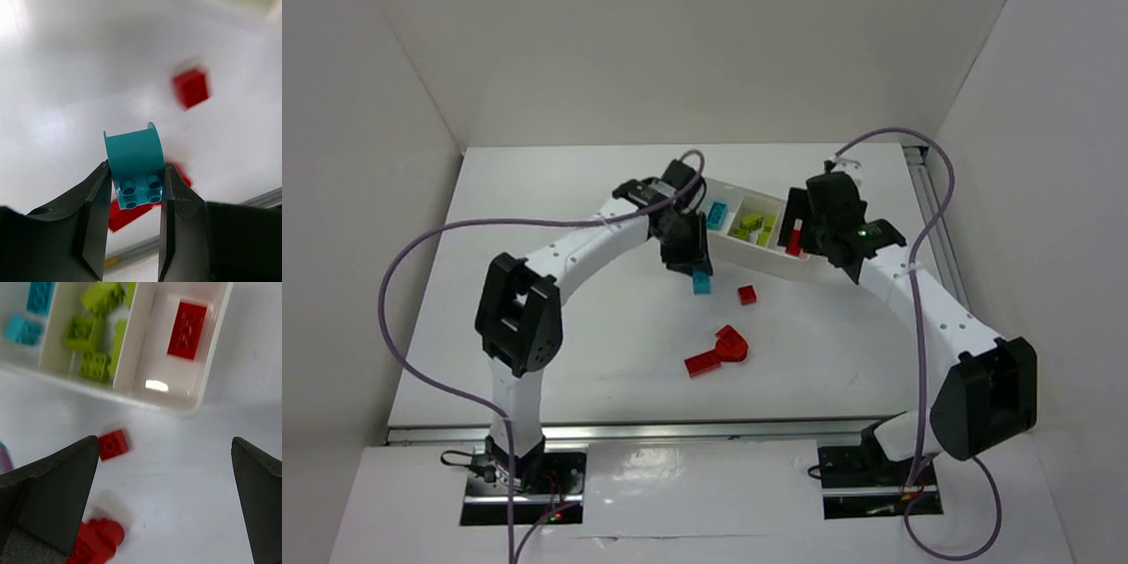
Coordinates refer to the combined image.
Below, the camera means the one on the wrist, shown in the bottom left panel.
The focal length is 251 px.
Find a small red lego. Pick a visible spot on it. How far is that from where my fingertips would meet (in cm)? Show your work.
Where the fingertips would meet: pixel (164, 442), depth ≈ 14.9 cm
Small red lego: pixel (112, 443), depth ≈ 30.7 cm
Ahead = object depth - fingertip depth = 30.7 - 14.9 = 15.8 cm
Right of the fingertips ≈ -7.0 cm
Down from the fingertips ≈ 2.3 cm
Distance = √(ahead² + right² + down²) = √(15.8² + (-7.0)² + 2.3²) = 17.4 cm
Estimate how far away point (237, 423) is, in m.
0.30
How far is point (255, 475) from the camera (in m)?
0.10
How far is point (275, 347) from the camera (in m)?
0.29
